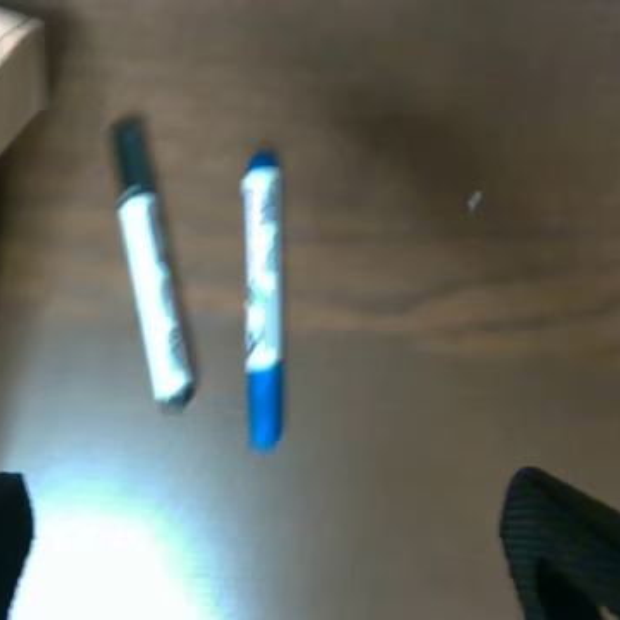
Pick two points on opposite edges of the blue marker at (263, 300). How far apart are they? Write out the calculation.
Physical size ≈ 14.3 cm
Edge pixels: (260, 154), (268, 450)
Size in pixels = √((268 - 260)² + (450 - 154)²) = 296 px
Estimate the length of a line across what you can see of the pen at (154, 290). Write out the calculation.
Physical size ≈ 14.4 cm
Edge pixels: (121, 120), (178, 409)
Size in pixels = √((178 - 121)² + (409 - 120)²) = 295 px
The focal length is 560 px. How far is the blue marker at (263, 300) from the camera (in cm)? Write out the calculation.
Depth = focal length · physical size / size in pixels = 560 · 14.3 / 296 = 27.1 cm
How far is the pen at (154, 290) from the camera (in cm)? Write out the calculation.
Depth = focal length · physical size / size in pixels = 560 · 14.4 / 295 = 27.3 cm
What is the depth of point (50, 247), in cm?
27.7
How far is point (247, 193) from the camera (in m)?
0.28
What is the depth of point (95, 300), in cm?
27.7
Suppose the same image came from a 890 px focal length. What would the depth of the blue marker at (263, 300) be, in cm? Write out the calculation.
Depth = focal length · physical size / size in pixels = 890 · 14.3 / 296 = 43.0 cm
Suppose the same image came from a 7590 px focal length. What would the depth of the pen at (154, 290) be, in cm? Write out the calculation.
Depth = focal length · physical size / size in pixels = 7590 · 14.4 / 295 = 370.5 cm
